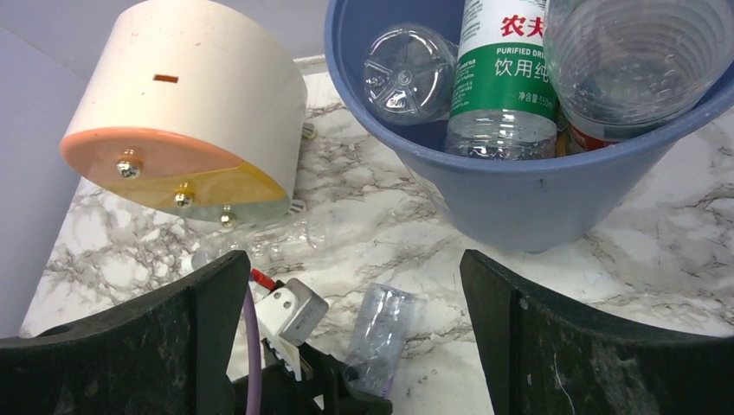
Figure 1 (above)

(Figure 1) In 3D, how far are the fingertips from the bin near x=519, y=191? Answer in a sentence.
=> It's 10.3 centimeters.
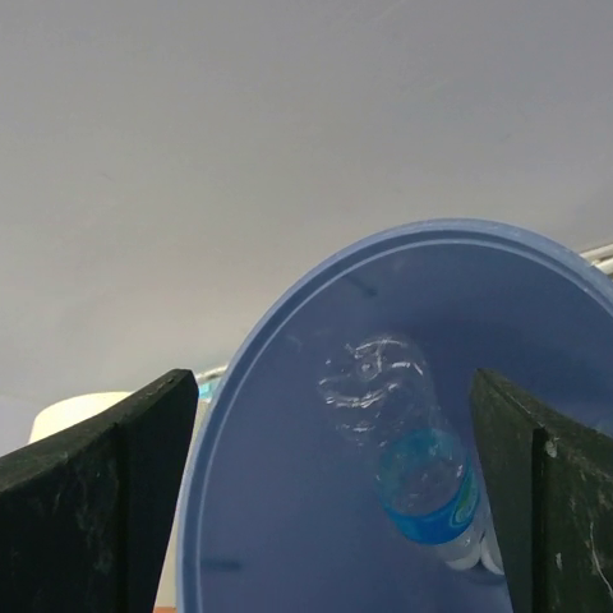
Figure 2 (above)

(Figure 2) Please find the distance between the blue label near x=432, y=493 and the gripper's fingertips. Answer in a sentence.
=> It's 21.4 centimeters.
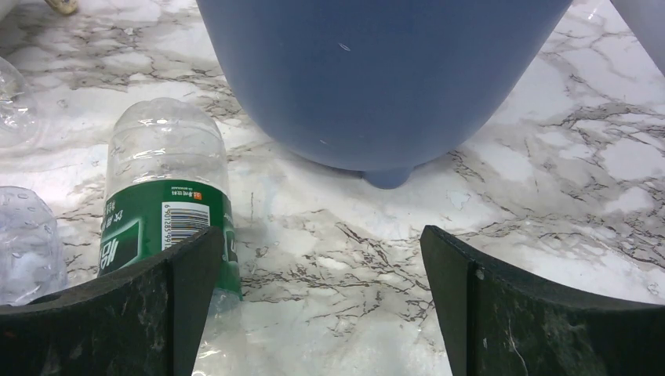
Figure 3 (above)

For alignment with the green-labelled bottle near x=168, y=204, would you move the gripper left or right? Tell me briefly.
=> Left, no doubt.
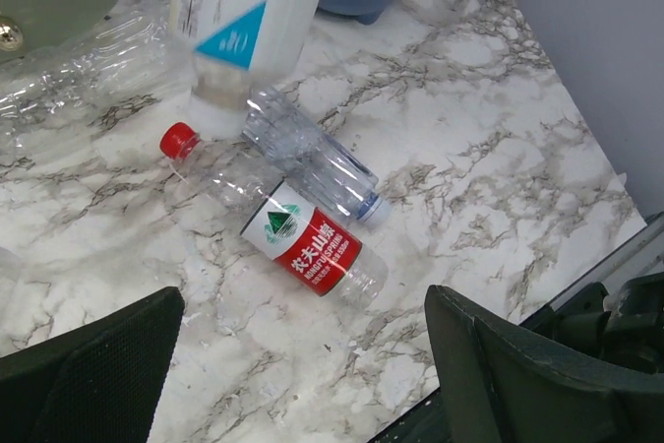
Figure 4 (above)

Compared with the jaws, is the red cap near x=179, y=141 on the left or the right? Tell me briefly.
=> Left, as far as I can tell.
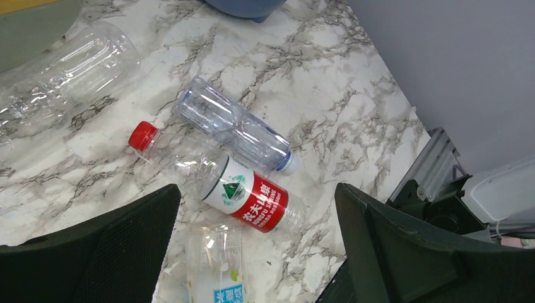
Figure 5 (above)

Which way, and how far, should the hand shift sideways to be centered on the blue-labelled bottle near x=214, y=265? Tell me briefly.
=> About 4.9 centimeters to the left, I think.
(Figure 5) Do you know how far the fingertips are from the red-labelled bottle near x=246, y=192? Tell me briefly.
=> Estimated at 16.7 centimeters.
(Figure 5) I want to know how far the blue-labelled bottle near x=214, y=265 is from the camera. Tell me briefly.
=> About 27.7 centimeters.
